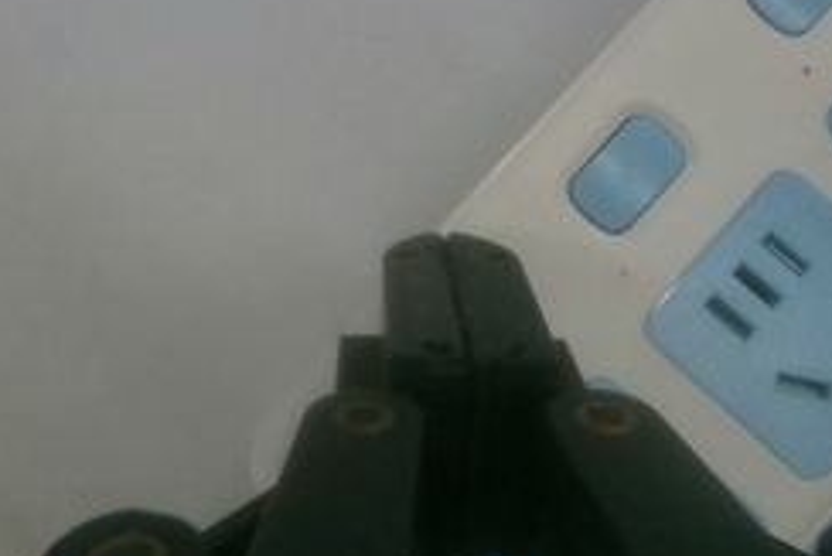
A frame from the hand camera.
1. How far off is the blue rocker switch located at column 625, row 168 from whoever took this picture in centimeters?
about 11.3 cm
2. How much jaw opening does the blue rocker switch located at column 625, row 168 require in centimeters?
about 1.1 cm
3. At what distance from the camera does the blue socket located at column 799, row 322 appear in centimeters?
about 10.9 cm
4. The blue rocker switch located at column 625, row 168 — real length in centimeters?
about 1.9 cm
